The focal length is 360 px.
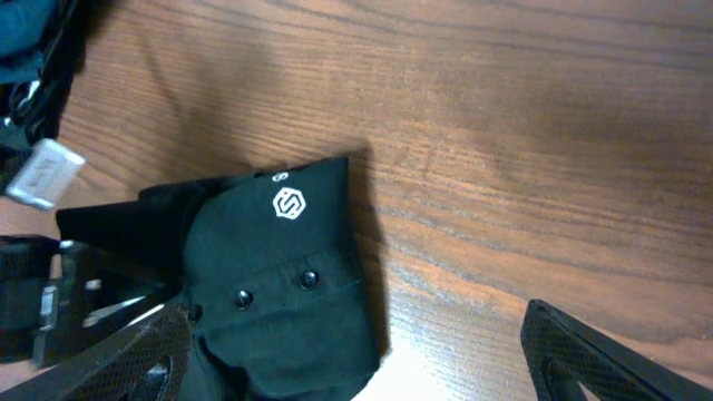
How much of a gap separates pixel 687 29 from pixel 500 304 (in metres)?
0.220

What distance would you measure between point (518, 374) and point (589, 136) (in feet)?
0.550

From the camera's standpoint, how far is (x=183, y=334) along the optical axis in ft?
0.306

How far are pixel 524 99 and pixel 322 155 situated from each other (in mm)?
161

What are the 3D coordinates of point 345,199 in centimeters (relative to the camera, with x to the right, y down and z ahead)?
(-0.5, 0.1, 26.1)

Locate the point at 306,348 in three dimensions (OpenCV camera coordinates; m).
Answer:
(-0.031, 0.102, 0.245)

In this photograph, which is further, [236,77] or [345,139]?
[236,77]

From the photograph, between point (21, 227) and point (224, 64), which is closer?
point (224, 64)

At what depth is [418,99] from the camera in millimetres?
287

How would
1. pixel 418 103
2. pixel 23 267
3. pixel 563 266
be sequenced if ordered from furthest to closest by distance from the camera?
pixel 418 103
pixel 563 266
pixel 23 267

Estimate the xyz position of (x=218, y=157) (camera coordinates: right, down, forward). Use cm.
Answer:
(-12.6, -3.9, 33.8)

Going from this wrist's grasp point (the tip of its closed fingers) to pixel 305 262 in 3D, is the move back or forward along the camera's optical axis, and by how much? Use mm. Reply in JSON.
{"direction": "forward", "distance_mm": 148}

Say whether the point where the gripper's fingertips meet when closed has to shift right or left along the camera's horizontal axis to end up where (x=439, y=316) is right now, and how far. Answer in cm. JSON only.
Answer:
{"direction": "right", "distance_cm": 6.2}

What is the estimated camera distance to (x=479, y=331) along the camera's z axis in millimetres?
247

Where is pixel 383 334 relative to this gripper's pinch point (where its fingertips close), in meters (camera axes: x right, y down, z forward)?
(0.023, 0.066, 0.172)

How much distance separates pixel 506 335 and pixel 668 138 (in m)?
0.166

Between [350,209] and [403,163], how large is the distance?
0.056 metres

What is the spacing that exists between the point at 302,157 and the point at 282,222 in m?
0.081

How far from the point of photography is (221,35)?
361mm

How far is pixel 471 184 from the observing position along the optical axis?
265 mm

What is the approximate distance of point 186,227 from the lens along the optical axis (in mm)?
268

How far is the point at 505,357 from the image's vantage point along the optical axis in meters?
0.240

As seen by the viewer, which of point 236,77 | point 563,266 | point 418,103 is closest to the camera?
point 563,266

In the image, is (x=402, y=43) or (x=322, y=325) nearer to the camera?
(x=322, y=325)

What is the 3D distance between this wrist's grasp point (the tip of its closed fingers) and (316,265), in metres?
0.150

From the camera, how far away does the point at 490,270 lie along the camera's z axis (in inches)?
9.91

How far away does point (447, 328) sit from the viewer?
0.254m
